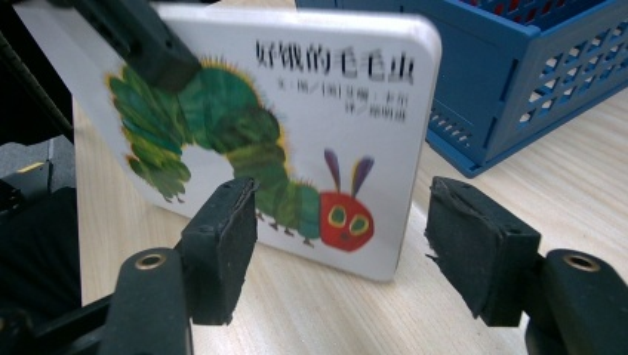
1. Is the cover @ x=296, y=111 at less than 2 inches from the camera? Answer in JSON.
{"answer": false}
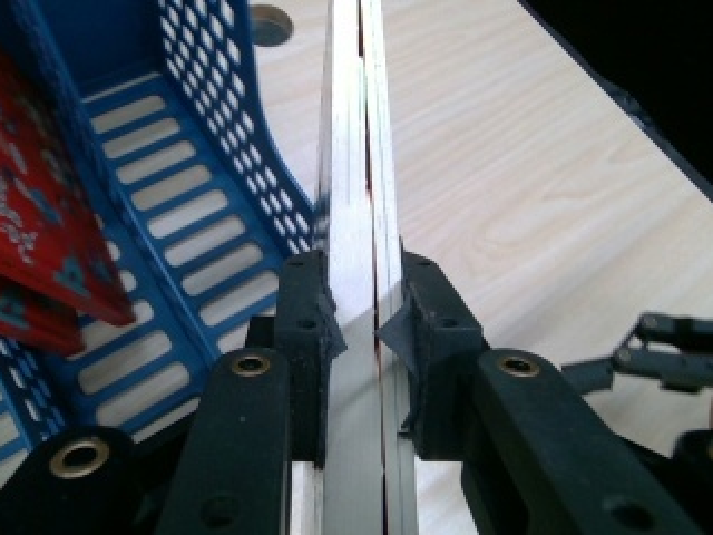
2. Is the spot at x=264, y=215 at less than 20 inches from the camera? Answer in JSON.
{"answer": true}
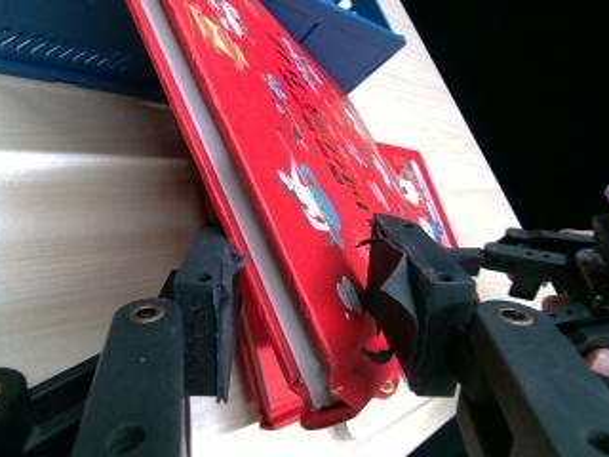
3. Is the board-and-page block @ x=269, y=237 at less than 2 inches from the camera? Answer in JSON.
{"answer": false}
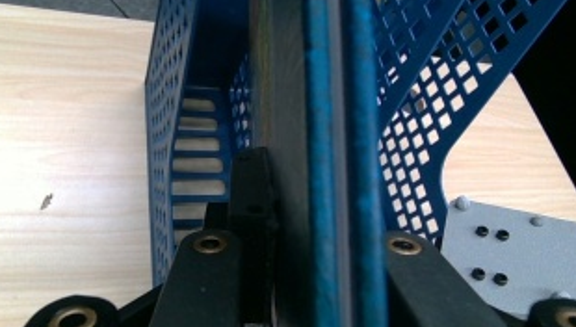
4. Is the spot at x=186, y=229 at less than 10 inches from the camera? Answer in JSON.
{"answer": false}
